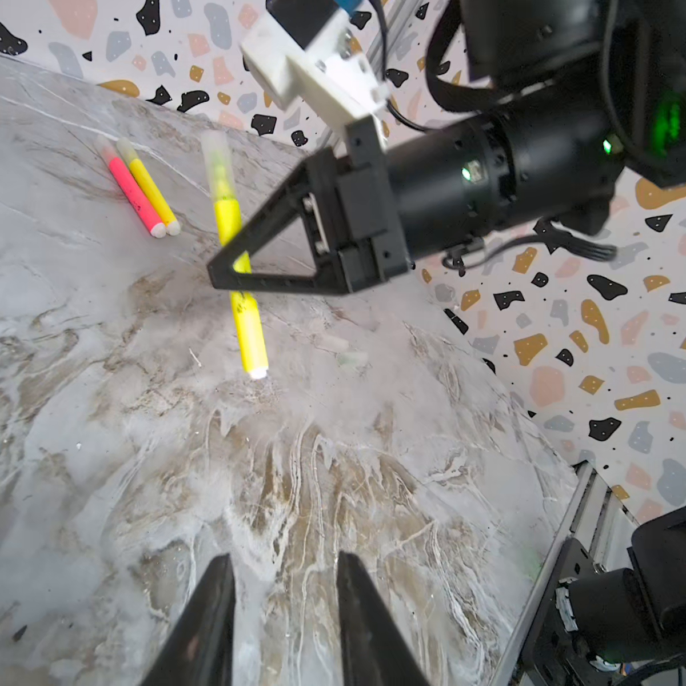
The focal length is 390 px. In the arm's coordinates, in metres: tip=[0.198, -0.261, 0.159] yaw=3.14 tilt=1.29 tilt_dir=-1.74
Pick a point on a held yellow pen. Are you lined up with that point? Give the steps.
Held yellow pen: pixel (251, 332)
Spot straight below the gripper: (129, 678)
Error right in the picture ≈ 0.007 m
Error up in the picture ≈ 0.143 m
Picture right, in the arm's axes = (cos(yaw), sin(yaw)) = (cos(3.14), sin(3.14)) = (-1.000, 0.002)
Picture up, in the arm's axes = (-sin(yaw), cos(yaw)) = (-0.002, -1.000)
Move = error right · picture right + error up · picture up = 0.007 · (-1.000, 0.002) + 0.143 · (-0.002, -1.000) = (-0.007, -0.143) m
New position = tip + move = (0.198, -0.261) + (-0.007, -0.143) = (0.191, -0.404) m
Distance to move = √((-0.007)² + (-0.143)²) = 0.143 m
Lined up (within 0.02 m)? 0.143 ≥ 0.02, so no
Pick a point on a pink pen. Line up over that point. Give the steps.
Pink pen: pixel (131, 190)
Spot straight below the gripper: (129, 678)
Error right in the picture ≈ -0.102 m
Error up in the picture ≈ 0.353 m
Picture right, in the arm's axes = (cos(yaw), sin(yaw)) = (cos(3.14), sin(3.14)) = (-1.000, 0.002)
Picture up, in the arm's axes = (-sin(yaw), cos(yaw)) = (-0.002, -1.000)
Move = error right · picture right + error up · picture up = -0.102 · (-1.000, 0.002) + 0.353 · (-0.002, -1.000) = (0.101, -0.353) m
New position = tip + move = (0.198, -0.261) + (0.101, -0.353) = (0.299, -0.614) m
Distance to move = √(0.101² + (-0.353)²) = 0.367 m
Lined up to begin with (within 0.02 m)? 0.367 ≥ 0.02, so no
